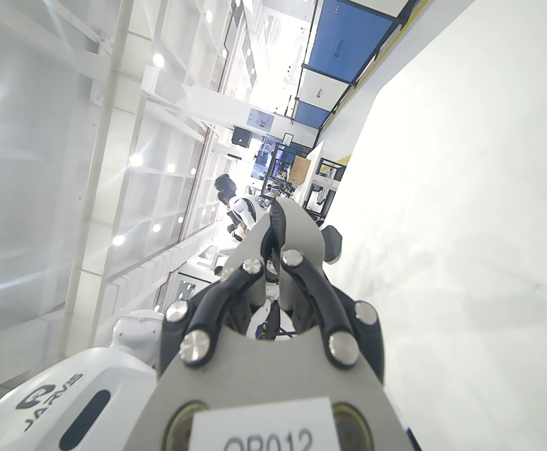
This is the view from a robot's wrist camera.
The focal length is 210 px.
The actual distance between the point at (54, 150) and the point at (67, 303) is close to 2.29 m.
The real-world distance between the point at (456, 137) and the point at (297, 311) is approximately 0.33 m.
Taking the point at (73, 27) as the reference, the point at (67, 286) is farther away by 0.68 m.
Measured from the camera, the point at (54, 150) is 2.38 m away.
